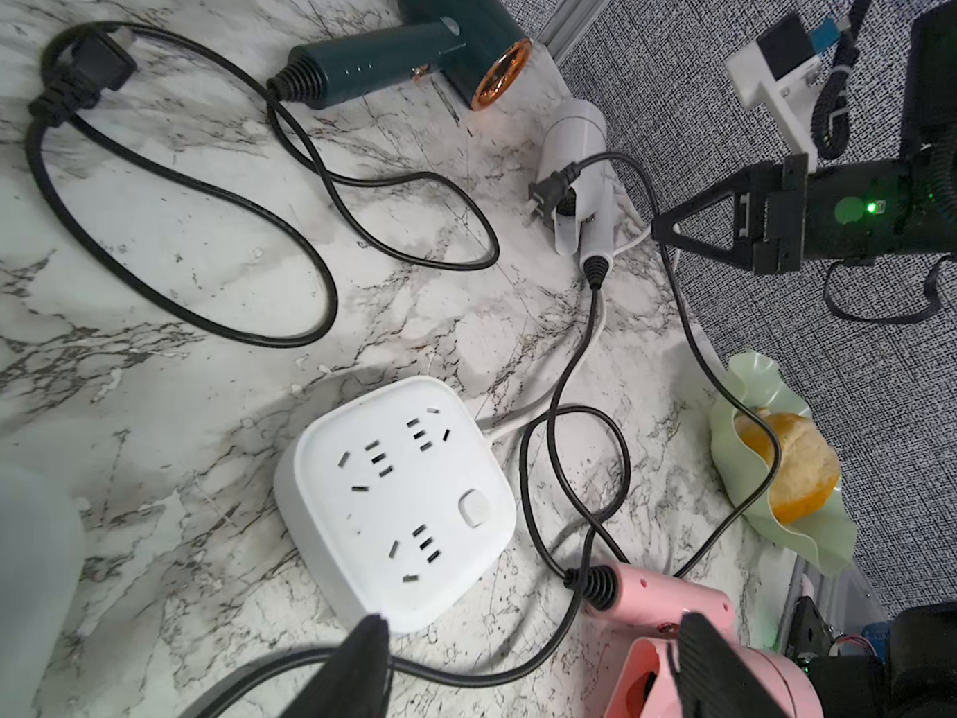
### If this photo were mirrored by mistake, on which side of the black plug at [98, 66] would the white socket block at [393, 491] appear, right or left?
Left

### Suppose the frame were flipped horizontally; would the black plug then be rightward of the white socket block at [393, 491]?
Yes

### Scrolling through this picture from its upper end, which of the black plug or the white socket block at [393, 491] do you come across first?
The black plug

